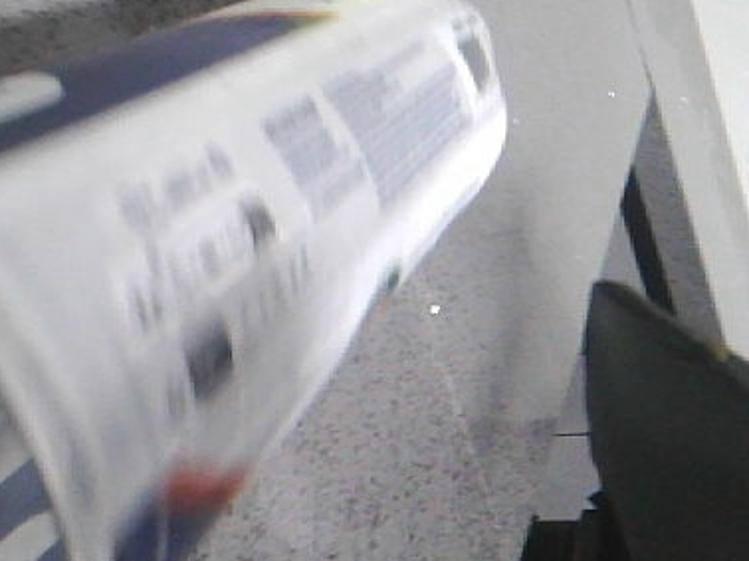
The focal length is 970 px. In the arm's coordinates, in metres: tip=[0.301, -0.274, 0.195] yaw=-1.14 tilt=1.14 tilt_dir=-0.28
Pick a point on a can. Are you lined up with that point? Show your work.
Can: pixel (207, 232)
Going straight down, the gripper lands at: (191, 433)
Gap right in the picture ≈ 0.001 m
Gap up in the picture ≈ 0.026 m
Picture right, in the arm's axes = (cos(yaw), sin(yaw)) = (cos(-1.14), sin(-1.14)) = (0.418, -0.909)
Picture up, in the arm's axes = (-sin(yaw), cos(yaw)) = (0.909, 0.418)
Move = gap right × picture right + gap up × picture up = 0.001 × (0.418, -0.909) + 0.026 × (0.909, 0.418) = (0.024, 0.010) m
Target = tip + move = (0.301, -0.274) + (0.024, 0.010) = (0.325, -0.264) m
Distance to move = √(0.024² + 0.010²) = 0.026 m
Lined up (within 0.02 m)? 0.026 ≥ 0.02, so no
